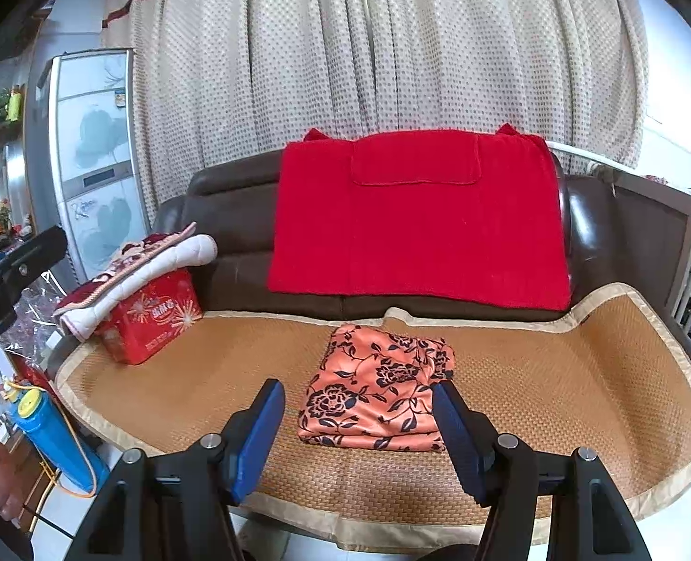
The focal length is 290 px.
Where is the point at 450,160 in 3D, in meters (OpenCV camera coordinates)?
(0.309, -0.367, 0.791)

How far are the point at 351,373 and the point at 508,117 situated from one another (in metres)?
1.122

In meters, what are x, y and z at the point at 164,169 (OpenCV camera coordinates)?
(-0.933, -0.589, 1.226)

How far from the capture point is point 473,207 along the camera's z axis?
0.764 metres

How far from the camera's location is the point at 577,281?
703 millimetres

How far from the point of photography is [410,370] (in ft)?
1.524

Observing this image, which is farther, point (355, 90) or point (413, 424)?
point (355, 90)

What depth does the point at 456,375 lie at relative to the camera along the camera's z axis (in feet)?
1.776

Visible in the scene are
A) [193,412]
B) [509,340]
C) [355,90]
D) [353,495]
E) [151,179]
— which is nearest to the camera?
[353,495]

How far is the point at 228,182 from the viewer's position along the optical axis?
1010 mm

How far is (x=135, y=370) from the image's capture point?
628mm

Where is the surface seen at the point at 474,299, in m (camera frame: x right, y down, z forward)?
(0.347, 0.048, 0.738)

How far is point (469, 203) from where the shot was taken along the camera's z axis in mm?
768

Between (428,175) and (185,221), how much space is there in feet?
3.074

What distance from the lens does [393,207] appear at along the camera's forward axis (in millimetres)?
822

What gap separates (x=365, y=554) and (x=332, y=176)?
0.938 metres

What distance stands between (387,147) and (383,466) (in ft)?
2.767

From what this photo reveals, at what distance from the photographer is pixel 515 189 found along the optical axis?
0.742 metres

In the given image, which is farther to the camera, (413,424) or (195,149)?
(195,149)

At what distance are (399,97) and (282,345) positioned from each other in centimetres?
96.7

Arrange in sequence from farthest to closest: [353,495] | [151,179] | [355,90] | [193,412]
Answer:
[151,179], [355,90], [193,412], [353,495]

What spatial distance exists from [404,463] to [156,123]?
5.517 feet
